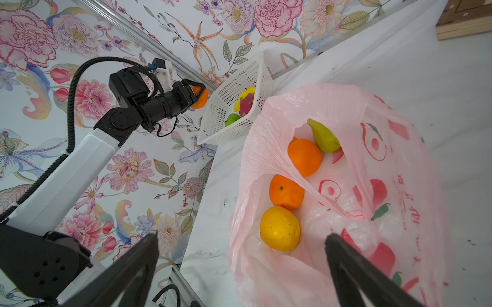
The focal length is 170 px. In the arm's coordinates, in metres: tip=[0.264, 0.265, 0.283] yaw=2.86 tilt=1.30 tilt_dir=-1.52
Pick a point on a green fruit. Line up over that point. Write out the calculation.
Green fruit: at (325, 139)
Spot straight below the gripper: (393, 278)
Error right in the picture ≈ -0.001 m
Error up in the picture ≈ 0.206 m
Picture right, in the arm's axes = (cos(yaw), sin(yaw)) = (cos(2.86), sin(2.86)) = (-0.961, 0.278)
Picture up, in the arm's axes = (-sin(yaw), cos(yaw)) = (-0.278, -0.961)
Move = error right × picture right + error up × picture up = -0.001 × (-0.961, 0.278) + 0.206 × (-0.278, -0.961) = (-0.056, -0.198) m
Goal = tip + move = (0.264, 0.265) + (-0.056, -0.198) = (0.208, 0.067) m
Distance to move = √((-0.056)² + (-0.198)²) = 0.206 m
Lined up before the move (within 0.02 m)? 0.206 ≥ 0.02, so no
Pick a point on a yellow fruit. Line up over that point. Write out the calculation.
Yellow fruit: at (279, 225)
Spot straight below the gripper: (393, 278)
Error right in the picture ≈ -0.134 m
Error up in the picture ≈ 0.081 m
Picture right, in the arm's axes = (cos(yaw), sin(yaw)) = (cos(2.86), sin(2.86)) = (-0.961, 0.278)
Picture up, in the arm's axes = (-sin(yaw), cos(yaw)) = (-0.278, -0.961)
Move = error right × picture right + error up × picture up = -0.134 × (-0.961, 0.278) + 0.081 × (-0.278, -0.961) = (0.106, -0.115) m
Goal = tip + move = (0.264, 0.265) + (0.106, -0.115) = (0.370, 0.150) m
Distance to move = √(0.106² + (-0.115)²) = 0.156 m
Lined up before the move (within 0.02 m)? 0.156 ≥ 0.02, so no
